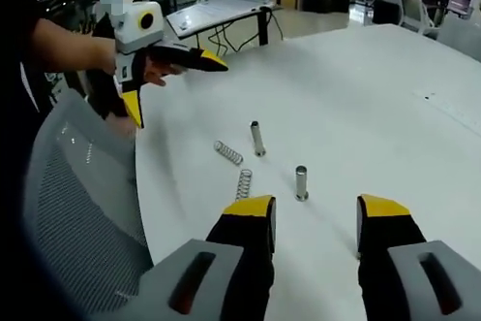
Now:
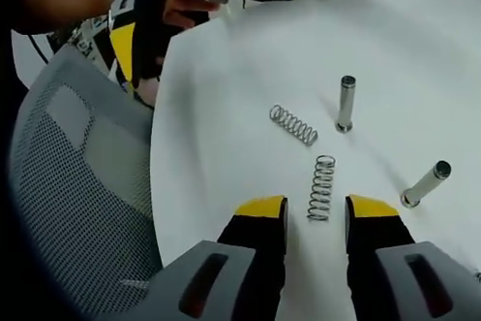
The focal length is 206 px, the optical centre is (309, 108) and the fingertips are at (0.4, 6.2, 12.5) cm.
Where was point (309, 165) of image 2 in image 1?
[236, 181]
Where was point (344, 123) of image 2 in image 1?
[259, 150]
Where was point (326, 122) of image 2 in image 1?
[249, 150]
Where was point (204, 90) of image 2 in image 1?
[172, 134]
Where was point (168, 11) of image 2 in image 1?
[147, 72]
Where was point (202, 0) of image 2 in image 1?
[170, 66]
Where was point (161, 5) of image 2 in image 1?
[143, 69]
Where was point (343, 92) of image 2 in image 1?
[253, 129]
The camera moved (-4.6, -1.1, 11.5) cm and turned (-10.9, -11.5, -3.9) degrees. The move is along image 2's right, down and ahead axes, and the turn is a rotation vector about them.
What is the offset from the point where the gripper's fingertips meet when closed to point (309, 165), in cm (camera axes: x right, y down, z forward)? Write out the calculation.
Same point in image 1: (236, 181)
Lens distortion: too large to triangulate
Estimated depth ≈ 16.7 cm
Right of the camera ≈ 0.0 cm
Down from the camera ≈ 4.8 cm
Offset = (right, down, depth) - fingertips = (0.0, 4.8, 16.7) - (0.4, 6.2, 12.5) = (-0.4, -1.4, 4.2) cm
Would closing now pinch that exact spot? no
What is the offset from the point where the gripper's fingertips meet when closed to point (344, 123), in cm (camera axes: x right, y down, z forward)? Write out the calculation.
Same point in image 1: (259, 150)
Lens distortion: too large to triangulate
Estimated depth ≈ 18.3 cm
Right of the camera = (x - centre x) · depth / focal length = (344 - 309) · 18.3 / 206 = 3.1 cm
Down from the camera = (y - centre y) · depth / focal length = (123 - 108) · 18.3 / 206 = 1.3 cm
Offset = (right, down, depth) - fingertips = (3.1, 1.3, 18.3) - (0.4, 6.2, 12.5) = (2.7, -4.9, 5.8) cm
Would closing now pinch that exact spot? no
